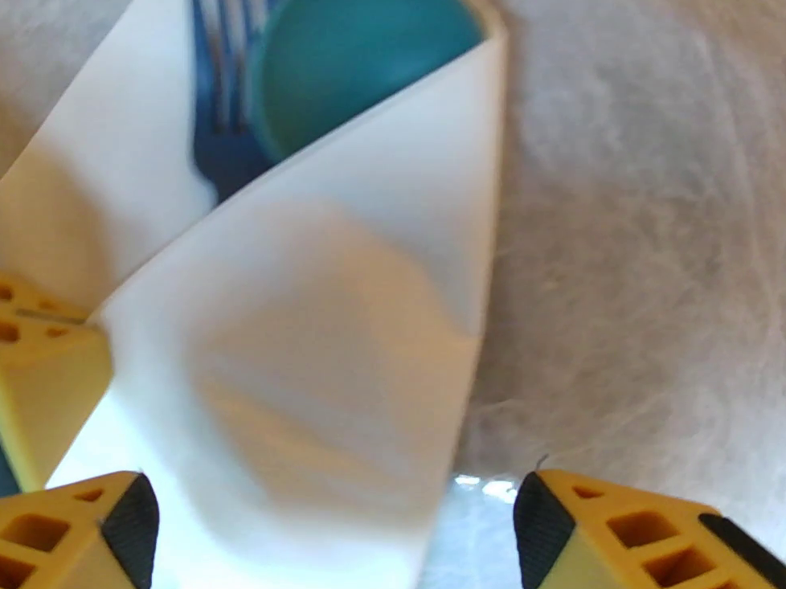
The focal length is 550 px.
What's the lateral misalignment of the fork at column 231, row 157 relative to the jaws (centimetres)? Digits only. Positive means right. -2.2
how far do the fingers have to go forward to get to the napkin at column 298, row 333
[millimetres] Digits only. 23
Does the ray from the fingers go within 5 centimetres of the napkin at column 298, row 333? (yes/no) yes
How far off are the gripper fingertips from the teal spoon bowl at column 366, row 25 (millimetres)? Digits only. 84
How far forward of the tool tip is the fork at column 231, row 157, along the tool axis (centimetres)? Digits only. 4.6
